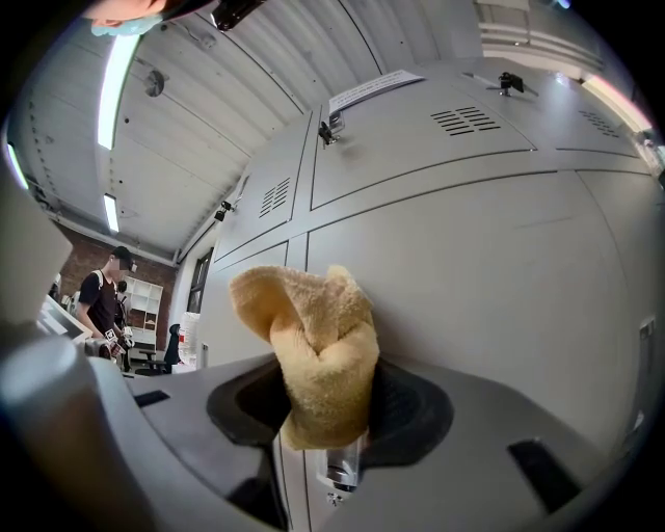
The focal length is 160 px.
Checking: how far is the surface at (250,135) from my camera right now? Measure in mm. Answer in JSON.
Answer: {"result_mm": 1128}
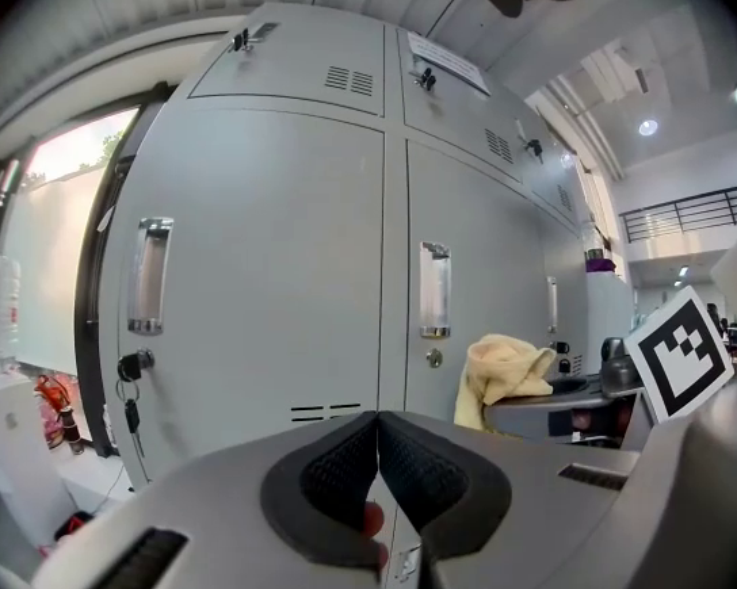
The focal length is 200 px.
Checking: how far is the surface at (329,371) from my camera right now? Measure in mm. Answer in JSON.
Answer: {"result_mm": 179}
